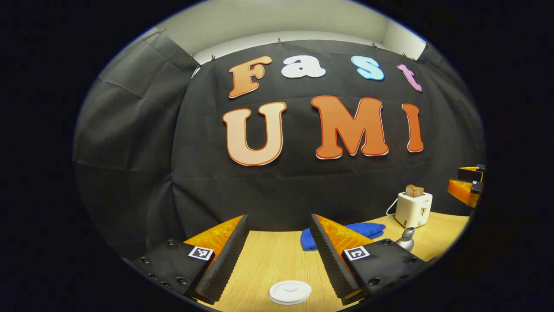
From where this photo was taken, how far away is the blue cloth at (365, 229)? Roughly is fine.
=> 0.42 m
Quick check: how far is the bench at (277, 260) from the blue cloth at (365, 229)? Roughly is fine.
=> 0.38 m
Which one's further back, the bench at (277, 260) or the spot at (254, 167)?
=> the spot at (254, 167)
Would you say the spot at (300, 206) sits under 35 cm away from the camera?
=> nope
